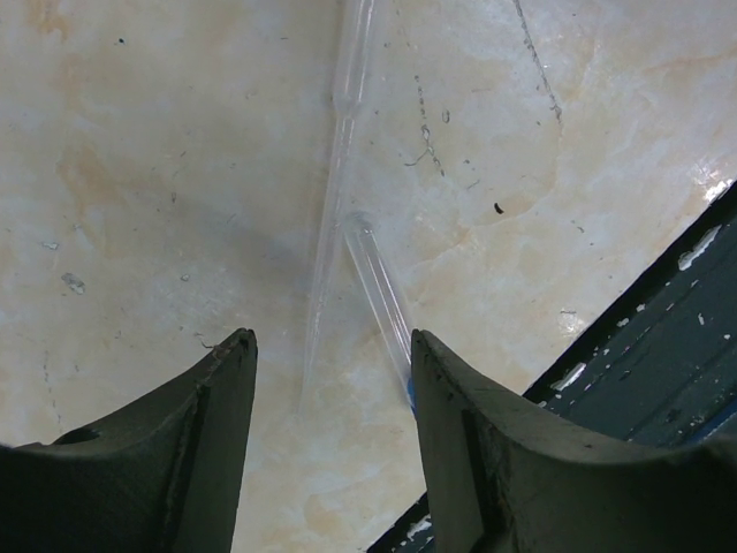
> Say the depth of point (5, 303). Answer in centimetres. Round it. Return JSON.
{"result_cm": 17}
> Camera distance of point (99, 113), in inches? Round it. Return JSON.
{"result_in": 6}
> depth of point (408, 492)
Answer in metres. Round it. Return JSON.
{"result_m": 0.22}
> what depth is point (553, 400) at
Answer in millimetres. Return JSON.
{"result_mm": 203}
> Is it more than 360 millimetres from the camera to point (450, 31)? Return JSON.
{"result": false}
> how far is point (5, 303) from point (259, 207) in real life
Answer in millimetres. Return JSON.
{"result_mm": 99}
